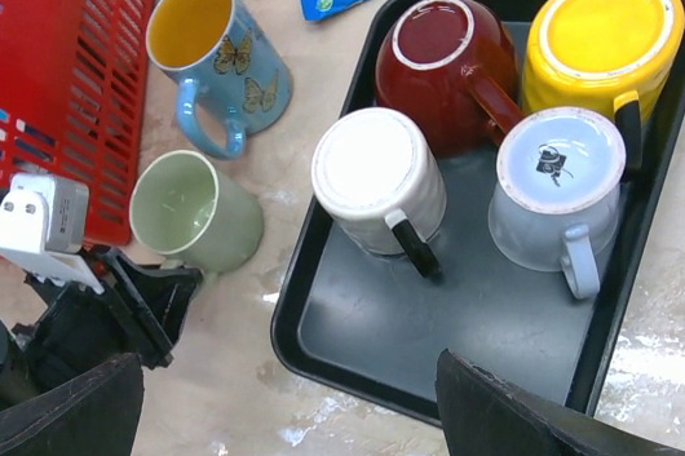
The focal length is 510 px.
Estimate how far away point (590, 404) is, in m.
0.323
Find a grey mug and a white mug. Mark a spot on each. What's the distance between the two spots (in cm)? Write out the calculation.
Grey mug: at (552, 180), depth ≈ 29.5 cm
White mug: at (376, 172), depth ≈ 34.3 cm
Difference across the image ≈ 9.7 cm
Depth difference = 34.3 - 29.5 = 4.8 cm
Straight-line distance = √(difference across the image² + depth difference²) = √(9.7² + 4.8²) = 10.8 cm
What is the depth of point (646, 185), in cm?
33.8
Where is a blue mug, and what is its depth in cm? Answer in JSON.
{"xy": [198, 38], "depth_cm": 43.4}
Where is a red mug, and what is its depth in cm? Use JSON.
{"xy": [443, 49], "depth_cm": 34.3}
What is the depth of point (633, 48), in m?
0.291
